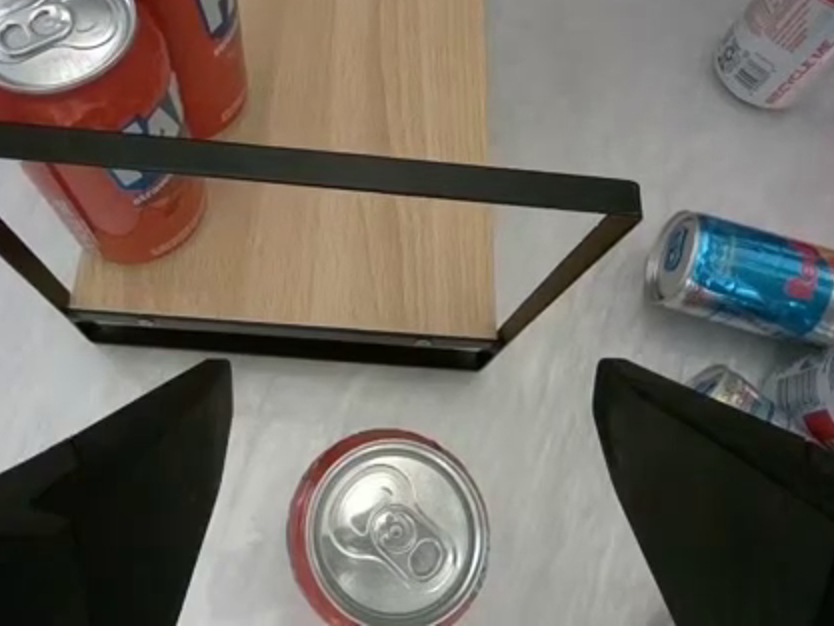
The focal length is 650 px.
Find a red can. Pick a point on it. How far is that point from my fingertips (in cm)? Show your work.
Where the fingertips would meet: pixel (407, 386), depth: about 11.0 cm
Red can: pixel (391, 527), depth: about 18.9 cm
Forward = object depth - fingertip depth = 18.9 - 11.0 = 7.9 cm
Right of the fingertips: about 0.3 cm
Down from the fingertips: about 5.5 cm
Straight-line distance = sqrt(forward^2 + right^2 + down^2) = sqrt(7.9^2 + 0.3^2 + 5.5^2) = 9.6 cm
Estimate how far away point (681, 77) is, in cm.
42.2
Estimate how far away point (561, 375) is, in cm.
34.1
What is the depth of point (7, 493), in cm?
6.2
